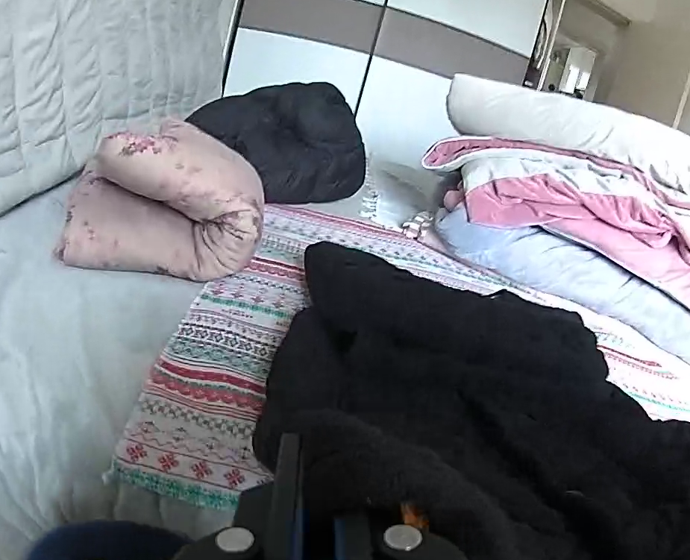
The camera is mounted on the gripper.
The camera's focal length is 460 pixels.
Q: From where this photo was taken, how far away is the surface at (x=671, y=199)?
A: 30.3 in
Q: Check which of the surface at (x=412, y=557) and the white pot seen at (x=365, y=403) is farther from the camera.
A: not in this picture
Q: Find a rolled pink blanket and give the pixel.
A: (x=162, y=215)
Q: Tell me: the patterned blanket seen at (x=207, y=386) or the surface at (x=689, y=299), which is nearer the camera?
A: the patterned blanket seen at (x=207, y=386)
